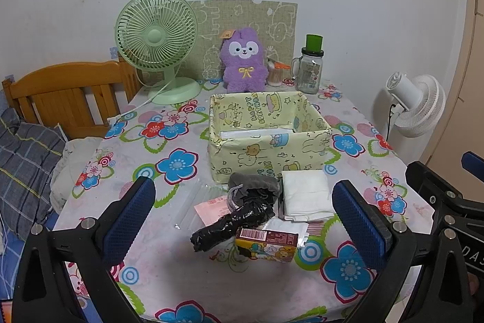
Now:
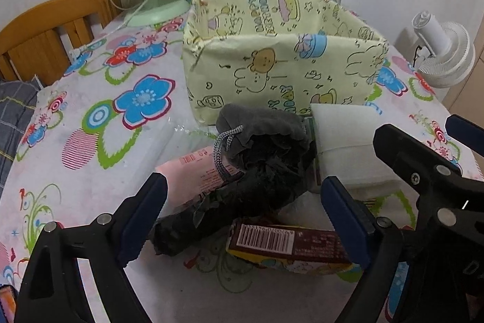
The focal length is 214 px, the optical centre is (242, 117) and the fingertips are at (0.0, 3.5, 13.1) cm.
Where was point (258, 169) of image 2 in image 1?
[250, 205]
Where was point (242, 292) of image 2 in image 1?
[242, 272]
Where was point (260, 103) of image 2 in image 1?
[252, 171]
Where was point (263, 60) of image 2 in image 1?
[253, 149]
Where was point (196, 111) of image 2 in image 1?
[215, 175]
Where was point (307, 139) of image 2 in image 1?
[278, 191]
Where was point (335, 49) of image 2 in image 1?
[294, 140]
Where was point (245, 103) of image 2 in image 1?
[244, 172]
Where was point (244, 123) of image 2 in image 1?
[243, 183]
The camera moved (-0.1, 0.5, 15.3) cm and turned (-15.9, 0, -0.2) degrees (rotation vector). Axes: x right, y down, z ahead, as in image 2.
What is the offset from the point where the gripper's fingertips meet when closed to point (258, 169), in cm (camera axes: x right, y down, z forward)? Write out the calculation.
In image 1: (250, 205)
Lens distortion: too large to triangulate
Estimated depth ≈ 13.8 cm
Right of the camera ≈ 1.1 cm
Down from the camera ≈ 3.5 cm
Offset = (right, down, depth) − fingertips = (1.1, 3.5, 13.8) − (0.0, 3.5, 13.1) = (1.1, 0.0, 0.7) cm
Is that point where the fingertips would close? maybe
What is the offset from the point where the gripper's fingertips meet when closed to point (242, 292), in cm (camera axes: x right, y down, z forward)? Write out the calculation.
In image 1: (242, 272)
Lens distortion: noticeable, but triangulation still works here
Without the rotation = (242, 272) rotated by (15.9, 0, 0.2) degrees = (242, 195)
Parallax in y = 195 − 292 = -97 px
Pixels from centre = 195 − 117 = 78 px
Depth = (focal length × move down − pixels from centre × move ahead) / parallax = (214 × 0.5 − 78 × 15.3) / (-97) = (107 − 1193.4) / (-97) = -1086.4 / (-97) = 11.2 cm
Right of the camera ≈ 0.0 cm
Down from the camera ≈ 12.3 cm
Offset = (right, down, depth) − fingertips = (0.0, 12.3, 11.2) − (0.0, 3.5, 13.1) = (0.0, 8.8, -1.9) cm
Is that point where the fingertips would close? no
